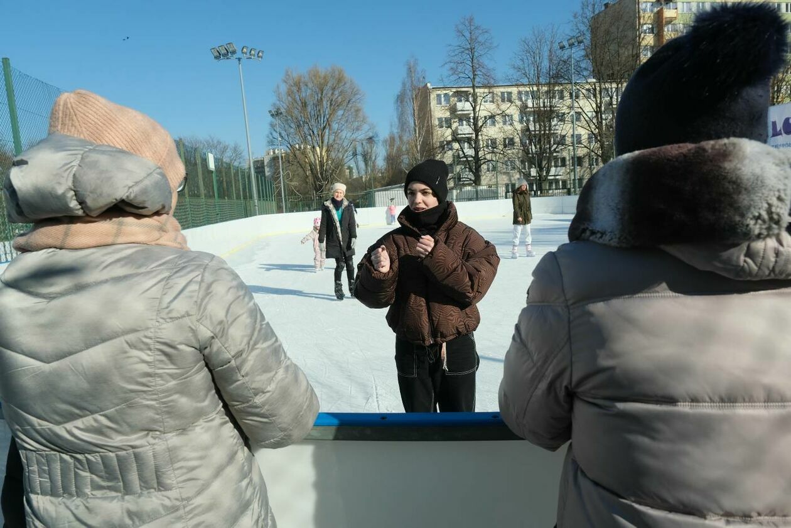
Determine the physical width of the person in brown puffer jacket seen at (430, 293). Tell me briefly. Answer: I'd put it at 2.1ft.
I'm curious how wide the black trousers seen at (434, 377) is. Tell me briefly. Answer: I'd put it at 1.2ft.
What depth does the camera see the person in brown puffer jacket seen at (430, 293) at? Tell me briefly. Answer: Its depth is about 10.6ft.
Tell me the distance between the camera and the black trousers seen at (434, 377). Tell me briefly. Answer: Close to 10.6ft.
